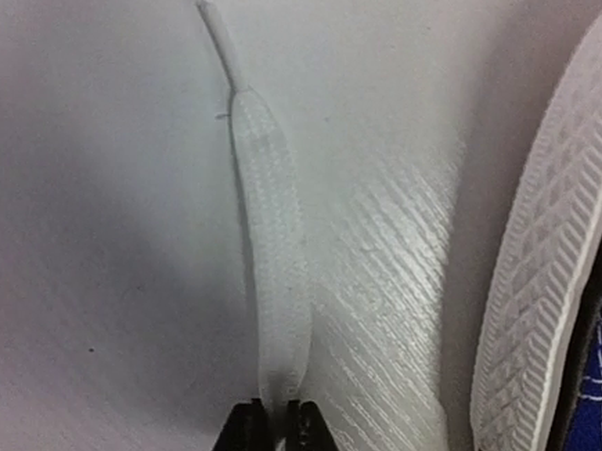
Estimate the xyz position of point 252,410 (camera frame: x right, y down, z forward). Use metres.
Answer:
(-0.009, 0.038, 0.090)

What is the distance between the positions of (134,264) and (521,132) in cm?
8.4

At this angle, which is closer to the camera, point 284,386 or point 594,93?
point 594,93

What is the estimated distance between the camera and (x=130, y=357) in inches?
3.71

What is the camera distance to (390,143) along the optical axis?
8.9cm

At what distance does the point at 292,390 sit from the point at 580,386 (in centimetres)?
5.7

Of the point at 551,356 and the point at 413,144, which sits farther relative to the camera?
the point at 413,144

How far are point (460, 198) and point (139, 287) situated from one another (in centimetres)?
6.8

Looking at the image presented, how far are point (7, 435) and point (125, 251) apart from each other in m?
0.064

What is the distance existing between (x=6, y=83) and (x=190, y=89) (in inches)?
1.63

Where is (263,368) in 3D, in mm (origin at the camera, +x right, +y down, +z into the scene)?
(-8, 30, 96)

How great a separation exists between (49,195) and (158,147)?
0.026 meters

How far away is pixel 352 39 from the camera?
3.37 inches

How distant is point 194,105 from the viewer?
0.086 meters

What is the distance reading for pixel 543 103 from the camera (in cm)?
9.0

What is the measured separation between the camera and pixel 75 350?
3.68 inches

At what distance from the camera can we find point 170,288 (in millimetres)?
92

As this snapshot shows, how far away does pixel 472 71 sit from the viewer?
0.088 metres

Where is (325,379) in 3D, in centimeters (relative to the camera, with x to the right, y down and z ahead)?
(0.5, 3.3, 9.7)

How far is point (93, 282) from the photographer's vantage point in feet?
0.299

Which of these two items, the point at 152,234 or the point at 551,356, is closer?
the point at 551,356
